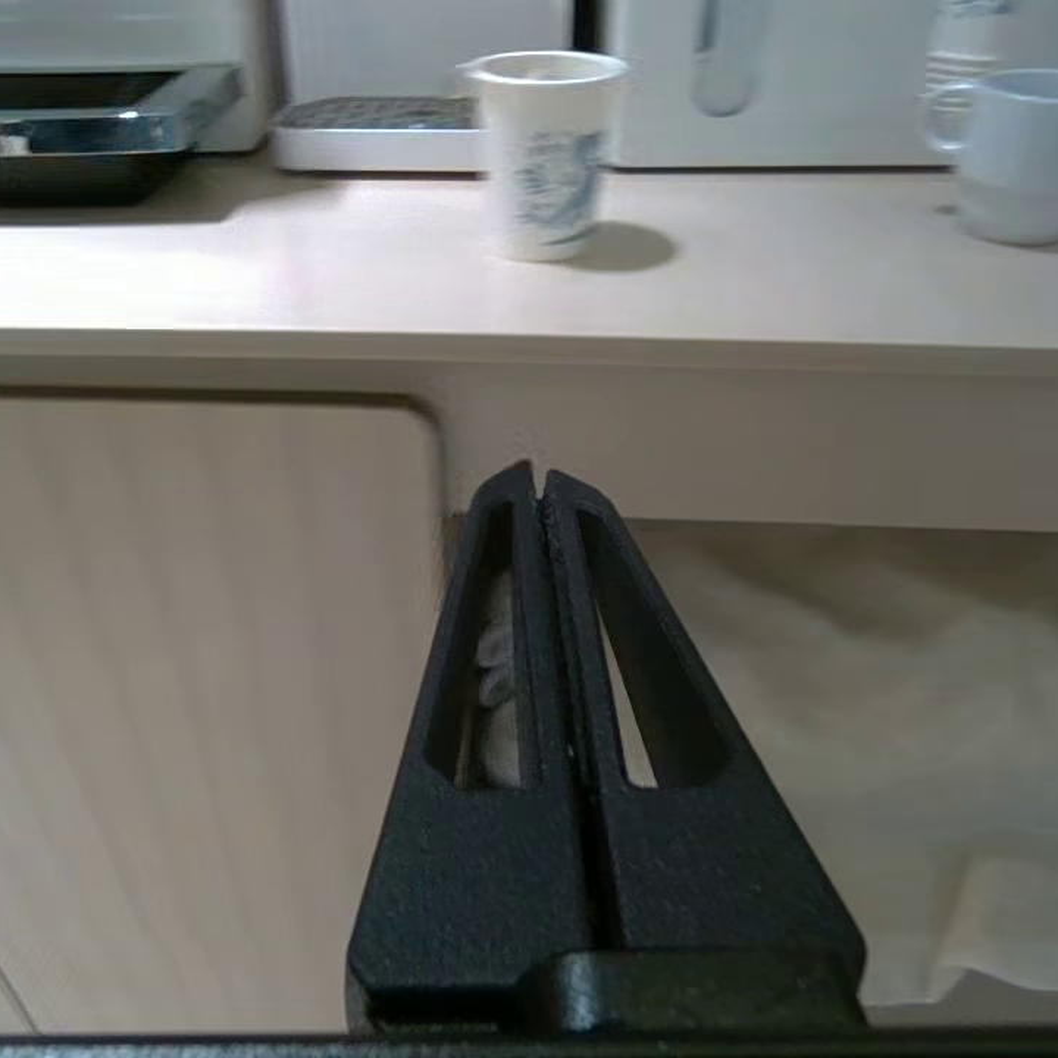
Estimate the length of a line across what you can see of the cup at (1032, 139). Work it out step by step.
True size ≈ 9.7 cm
Opposite edges: (1032, 69), (1032, 244)
Size in the image = 244 − 69 = 175 px
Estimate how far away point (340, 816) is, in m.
0.659
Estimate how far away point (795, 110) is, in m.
0.603
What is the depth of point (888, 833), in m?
0.753
